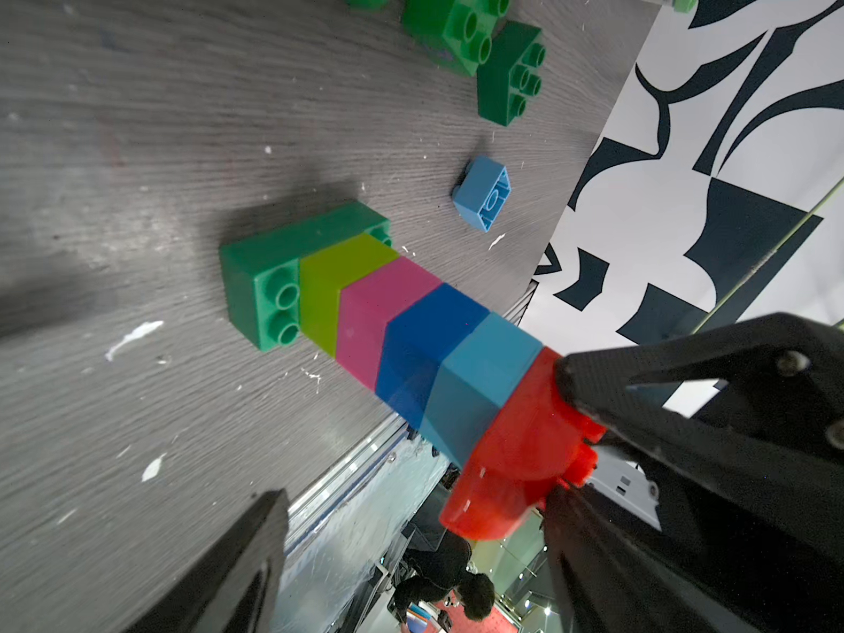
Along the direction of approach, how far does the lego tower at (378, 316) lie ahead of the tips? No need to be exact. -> Moving straight along its axis, the tool tip reaches the level of the lego tower at (378, 316) after 31 millimetres.
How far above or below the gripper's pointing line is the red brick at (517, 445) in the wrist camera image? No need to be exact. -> In the gripper frame, the red brick at (517, 445)'s up/down displacement from the approach line is 21 millimetres up.
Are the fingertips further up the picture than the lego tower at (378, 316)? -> No.
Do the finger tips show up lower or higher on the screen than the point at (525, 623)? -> The finger tips are higher in the picture.
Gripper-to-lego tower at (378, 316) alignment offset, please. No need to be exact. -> To aim the arm at the lego tower at (378, 316), jog it 10 millimetres left and 39 millimetres up.
